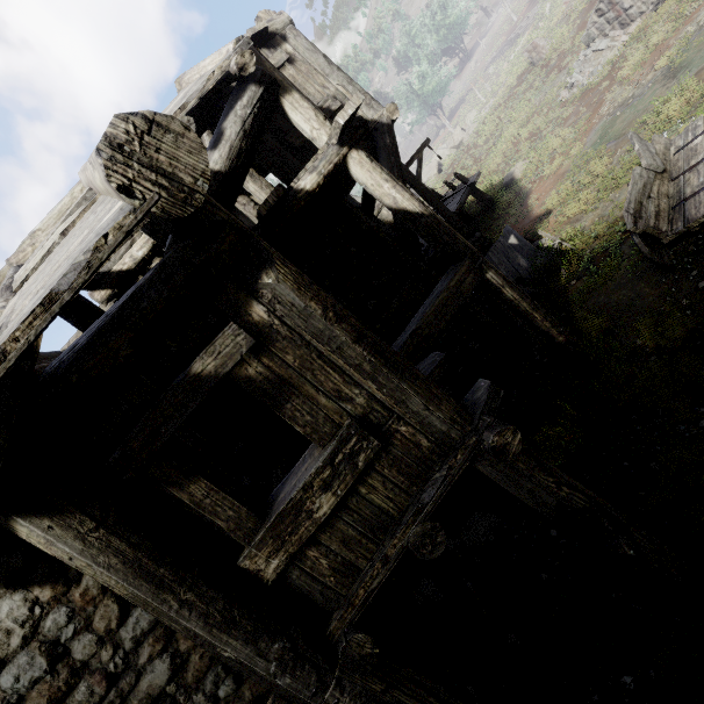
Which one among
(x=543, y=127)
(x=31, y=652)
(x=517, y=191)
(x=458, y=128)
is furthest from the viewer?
(x=458, y=128)

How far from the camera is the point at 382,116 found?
7.78 metres

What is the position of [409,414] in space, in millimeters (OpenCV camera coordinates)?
(491, 530, 3158)

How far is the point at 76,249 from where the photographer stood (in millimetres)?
2982

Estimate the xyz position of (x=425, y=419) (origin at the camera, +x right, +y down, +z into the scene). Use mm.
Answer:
(628, 578, 3149)

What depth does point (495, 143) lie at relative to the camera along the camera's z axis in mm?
22975

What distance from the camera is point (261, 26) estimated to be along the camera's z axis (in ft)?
22.8

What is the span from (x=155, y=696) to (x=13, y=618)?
3.65 ft

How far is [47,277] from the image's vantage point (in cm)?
320

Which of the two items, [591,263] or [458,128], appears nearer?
[591,263]

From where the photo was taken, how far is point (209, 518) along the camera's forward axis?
2.89 m

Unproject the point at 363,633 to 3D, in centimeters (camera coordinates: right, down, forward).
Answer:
(9, 217, 288)

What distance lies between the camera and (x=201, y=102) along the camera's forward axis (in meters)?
6.81

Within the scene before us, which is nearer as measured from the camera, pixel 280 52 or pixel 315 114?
pixel 315 114

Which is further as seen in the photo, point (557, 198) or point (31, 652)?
point (557, 198)

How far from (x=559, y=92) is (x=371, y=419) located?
23.5 metres

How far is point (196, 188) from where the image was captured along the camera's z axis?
220cm

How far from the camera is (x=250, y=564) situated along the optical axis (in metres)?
2.86

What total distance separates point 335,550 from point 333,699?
1.01 m

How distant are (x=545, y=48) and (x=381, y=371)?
28990 millimetres

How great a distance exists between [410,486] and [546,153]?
56.4ft

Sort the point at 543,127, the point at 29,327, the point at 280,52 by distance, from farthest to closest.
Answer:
the point at 543,127 → the point at 280,52 → the point at 29,327

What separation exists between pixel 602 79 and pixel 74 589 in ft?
70.0
